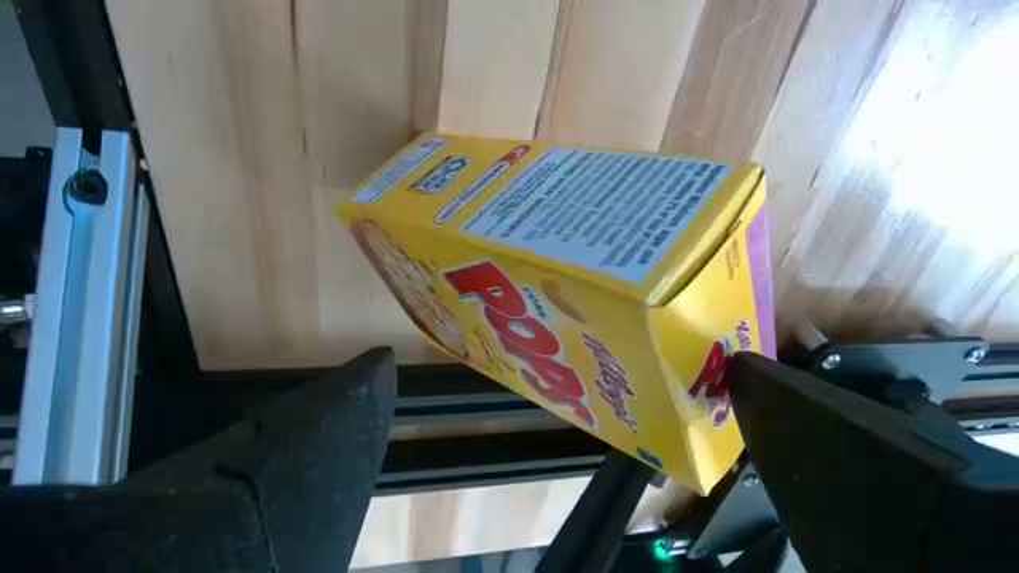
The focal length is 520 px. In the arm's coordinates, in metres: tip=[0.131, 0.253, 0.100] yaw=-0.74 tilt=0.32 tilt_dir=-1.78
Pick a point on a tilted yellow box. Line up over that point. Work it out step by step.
Tilted yellow box: at (572, 303)
Where the gripper would land: (561, 356)
Error right in the image ≈ 0.000 m
Error up in the image ≈ 0.018 m
Image right, in the arm's axes = (cos(yaw), sin(yaw)) = (cos(-0.74), sin(-0.74)) = (0.738, -0.674)
Image up, in the arm's axes = (-sin(yaw), cos(yaw)) = (0.674, 0.738)
Move = error right * image right + error up * image up = 0.000 * (0.738, -0.674) + 0.018 * (0.674, 0.738) = (0.012, 0.013) m
Goal = tip + move = (0.131, 0.253) + (0.012, 0.013) = (0.143, 0.266) m
Distance to move = sqrt(0.012^2 + 0.013^2) = 0.018 m
Already lined up (within 0.02 m)? 0.018 < 0.02, so yes
